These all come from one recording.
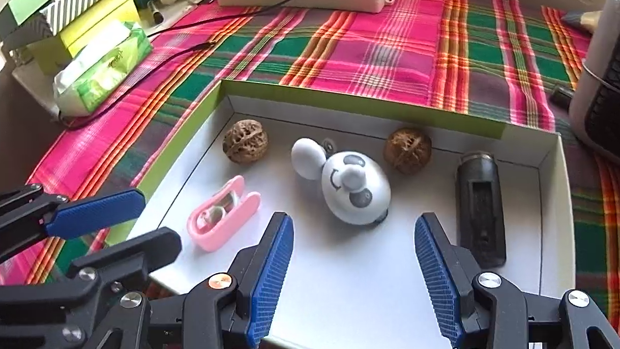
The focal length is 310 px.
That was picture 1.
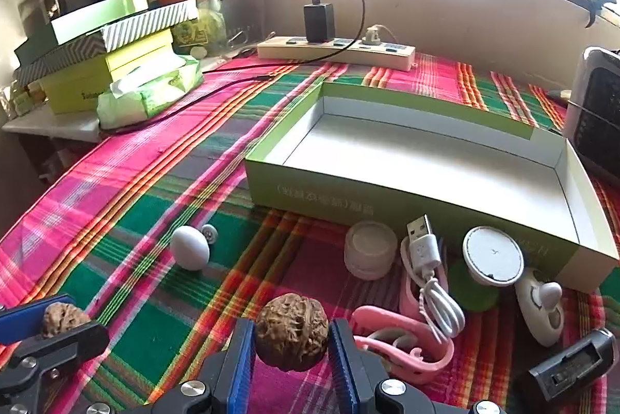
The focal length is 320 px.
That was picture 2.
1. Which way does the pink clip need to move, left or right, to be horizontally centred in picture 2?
left
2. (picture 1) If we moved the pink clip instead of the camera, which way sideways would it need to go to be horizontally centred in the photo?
right
